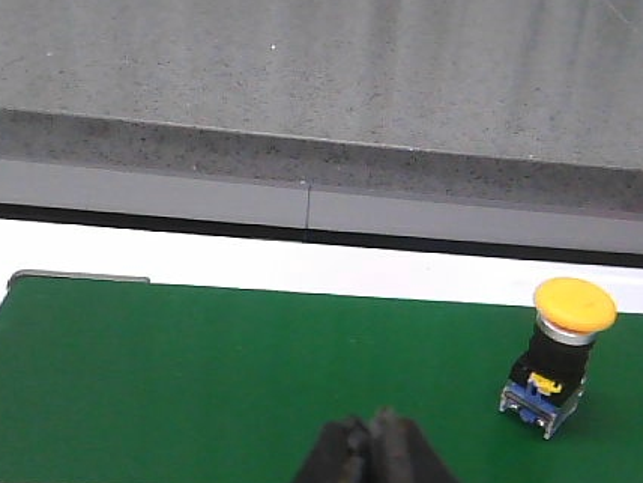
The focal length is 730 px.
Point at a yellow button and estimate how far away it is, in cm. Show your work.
Pixel: (577, 306)
Edges: (535, 294), (615, 315)
Size in the image = √((615 − 535)² + (315 − 294)²) = 83 px
Physical size ≈ 3.7 cm
Depth = focal length × physical size / size in the image = 730 × 3.7 / 83 = 32.5 cm
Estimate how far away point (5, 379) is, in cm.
36.6
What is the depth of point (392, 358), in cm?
40.8
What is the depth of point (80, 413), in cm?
35.3
